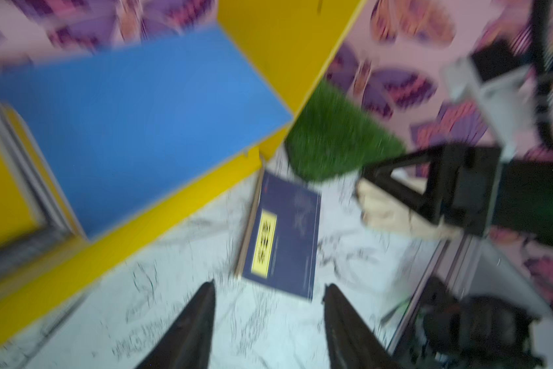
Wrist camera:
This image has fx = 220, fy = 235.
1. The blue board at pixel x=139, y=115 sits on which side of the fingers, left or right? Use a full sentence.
In this image, the blue board at pixel x=139, y=115 sits on the gripper's left.
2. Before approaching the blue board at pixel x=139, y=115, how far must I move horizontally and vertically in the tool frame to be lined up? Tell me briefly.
Shift 15.3 cm to the left and 2.4 cm up.
